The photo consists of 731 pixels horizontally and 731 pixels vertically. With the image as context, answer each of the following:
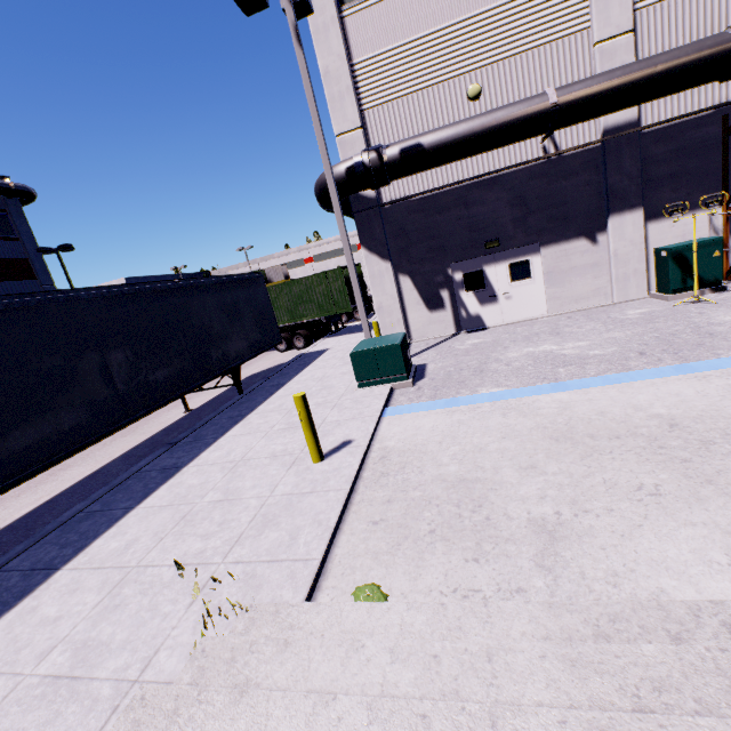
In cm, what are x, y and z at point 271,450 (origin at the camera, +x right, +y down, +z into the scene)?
(-180, 162, 698)

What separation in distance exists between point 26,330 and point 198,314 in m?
4.32

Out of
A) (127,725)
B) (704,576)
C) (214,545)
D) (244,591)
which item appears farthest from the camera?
(214,545)

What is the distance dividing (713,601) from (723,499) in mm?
1574

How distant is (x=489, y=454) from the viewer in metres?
5.25

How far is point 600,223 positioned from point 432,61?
743cm

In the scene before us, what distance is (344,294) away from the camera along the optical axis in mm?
17844

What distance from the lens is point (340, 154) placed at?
1262 cm

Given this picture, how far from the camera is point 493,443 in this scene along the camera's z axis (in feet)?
18.0

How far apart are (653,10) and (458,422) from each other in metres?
13.1

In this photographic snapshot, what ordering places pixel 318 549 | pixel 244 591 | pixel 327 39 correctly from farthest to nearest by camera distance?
pixel 327 39 → pixel 318 549 → pixel 244 591

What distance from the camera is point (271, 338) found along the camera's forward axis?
14.0 m

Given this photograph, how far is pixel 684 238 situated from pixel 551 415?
10.2 meters

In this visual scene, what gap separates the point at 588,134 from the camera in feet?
36.9

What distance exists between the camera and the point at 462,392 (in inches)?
312

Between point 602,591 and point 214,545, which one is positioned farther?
point 214,545

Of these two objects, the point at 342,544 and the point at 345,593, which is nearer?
the point at 345,593

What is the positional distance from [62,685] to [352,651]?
109 inches

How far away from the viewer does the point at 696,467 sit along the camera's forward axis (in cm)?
402

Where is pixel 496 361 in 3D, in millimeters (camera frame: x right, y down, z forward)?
(3363, -103, 9398)

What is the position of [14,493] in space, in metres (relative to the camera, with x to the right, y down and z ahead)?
(-8.47, 3.10, 8.81)

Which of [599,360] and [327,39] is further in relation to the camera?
[327,39]

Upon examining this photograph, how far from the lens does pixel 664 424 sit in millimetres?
4938
